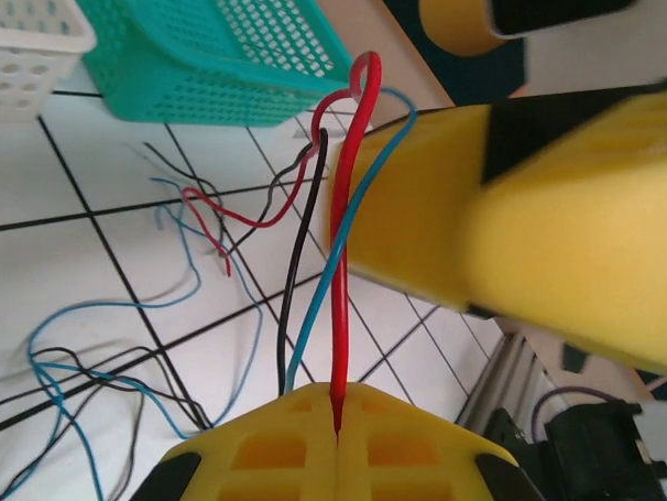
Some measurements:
closest between pixel (618, 455) and pixel (443, 77) ... pixel (618, 455)
farthest of pixel (102, 145) and pixel (421, 424) ... pixel (102, 145)
Euclidean pixel (182, 86)–pixel (102, 145) (millimeters) ... 73
nearer item, pixel (260, 340) vs pixel (339, 438) ... pixel (339, 438)
Euclidean pixel (443, 77)–pixel (339, 438) (millimeters) ... 703
